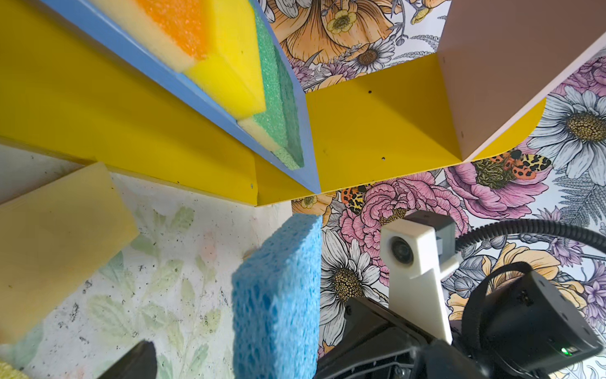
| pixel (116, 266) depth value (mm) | 252 |
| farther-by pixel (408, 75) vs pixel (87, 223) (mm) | 326 |
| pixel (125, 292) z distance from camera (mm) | 255 |
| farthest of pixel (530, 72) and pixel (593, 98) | pixel (593, 98) |
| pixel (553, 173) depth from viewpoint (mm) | 778 |
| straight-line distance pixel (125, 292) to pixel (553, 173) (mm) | 1000 |
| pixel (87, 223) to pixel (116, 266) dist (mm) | 56 |
